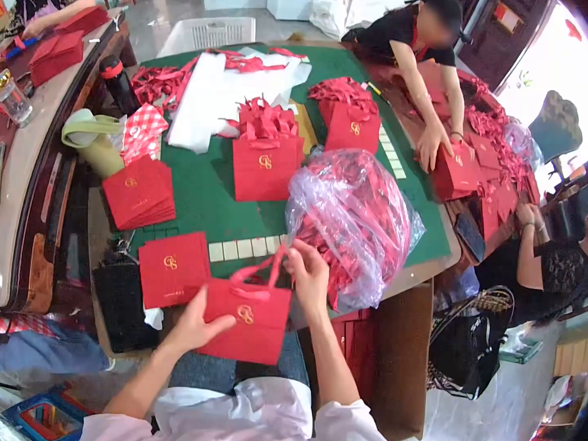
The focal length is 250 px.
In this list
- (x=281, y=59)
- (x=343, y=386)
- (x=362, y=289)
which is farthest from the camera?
(x=281, y=59)

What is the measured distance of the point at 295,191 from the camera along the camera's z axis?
49.8cm

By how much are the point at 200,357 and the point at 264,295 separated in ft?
0.92

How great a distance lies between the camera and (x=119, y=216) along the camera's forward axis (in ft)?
1.46

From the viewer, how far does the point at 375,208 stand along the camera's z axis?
20.36 inches

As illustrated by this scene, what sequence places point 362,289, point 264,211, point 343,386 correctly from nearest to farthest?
1. point 343,386
2. point 362,289
3. point 264,211

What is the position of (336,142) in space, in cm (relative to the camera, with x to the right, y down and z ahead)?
(11.2, -19.5, 61.7)

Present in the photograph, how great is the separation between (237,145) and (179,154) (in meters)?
0.16

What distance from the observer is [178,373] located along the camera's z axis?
48.0 centimetres

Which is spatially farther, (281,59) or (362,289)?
(281,59)

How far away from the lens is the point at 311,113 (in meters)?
0.71

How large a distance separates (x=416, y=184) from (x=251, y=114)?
1.602 feet

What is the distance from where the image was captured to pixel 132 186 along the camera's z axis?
0.47m

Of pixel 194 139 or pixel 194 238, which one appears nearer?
pixel 194 238

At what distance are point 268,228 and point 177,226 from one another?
203 mm

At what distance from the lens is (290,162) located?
55.4 centimetres

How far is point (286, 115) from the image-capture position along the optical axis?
1.941 ft

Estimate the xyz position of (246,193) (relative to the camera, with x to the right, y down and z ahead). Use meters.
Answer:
(-0.102, -0.059, 0.542)

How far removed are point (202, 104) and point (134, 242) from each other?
418 millimetres

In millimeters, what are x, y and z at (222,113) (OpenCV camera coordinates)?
(-183, -292, 617)

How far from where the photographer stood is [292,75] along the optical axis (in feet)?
2.38

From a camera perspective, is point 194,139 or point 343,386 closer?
point 343,386

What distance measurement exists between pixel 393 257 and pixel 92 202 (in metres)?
0.72
